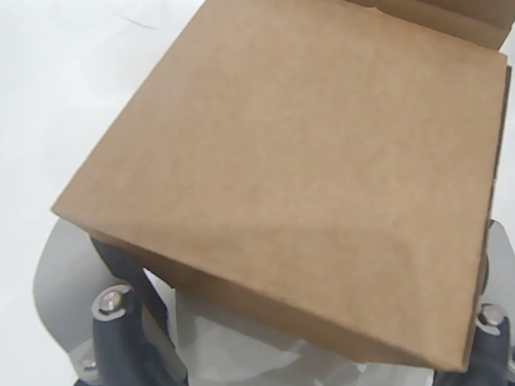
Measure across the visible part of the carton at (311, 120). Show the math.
Actual size ≈ 9.7 cm
Edge pixels: (154, 68), (493, 181)
Apparent size = √((493 − 154)² + (181 − 68)²) = 357 px
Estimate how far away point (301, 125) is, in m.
0.088
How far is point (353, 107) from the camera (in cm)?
9.2
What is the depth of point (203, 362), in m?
0.123
